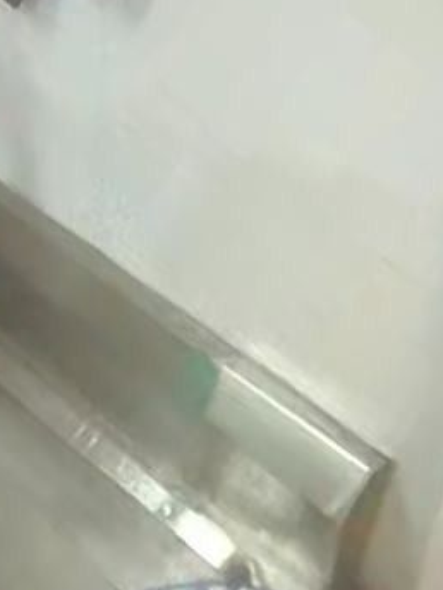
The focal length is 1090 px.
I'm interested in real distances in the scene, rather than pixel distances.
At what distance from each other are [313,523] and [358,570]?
4.2cm

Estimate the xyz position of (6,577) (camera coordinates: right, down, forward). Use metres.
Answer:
(-0.187, 0.244, 0.970)

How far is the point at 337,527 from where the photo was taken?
2.186 ft

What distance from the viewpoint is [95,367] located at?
99.5cm

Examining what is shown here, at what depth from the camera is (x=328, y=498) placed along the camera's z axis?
672mm

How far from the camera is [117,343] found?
3.211 feet

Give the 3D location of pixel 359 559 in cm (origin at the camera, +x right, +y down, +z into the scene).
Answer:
(8.5, 16.3, 69.6)

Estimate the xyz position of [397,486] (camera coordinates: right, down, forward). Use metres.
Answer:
(0.103, 0.111, 0.655)

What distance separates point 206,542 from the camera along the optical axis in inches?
28.75

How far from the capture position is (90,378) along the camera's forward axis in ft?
3.23

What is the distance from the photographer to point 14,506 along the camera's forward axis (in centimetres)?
98.4

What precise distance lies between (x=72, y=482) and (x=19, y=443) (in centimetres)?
6.2

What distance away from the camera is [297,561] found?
2.364 ft

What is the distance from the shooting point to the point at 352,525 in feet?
2.28
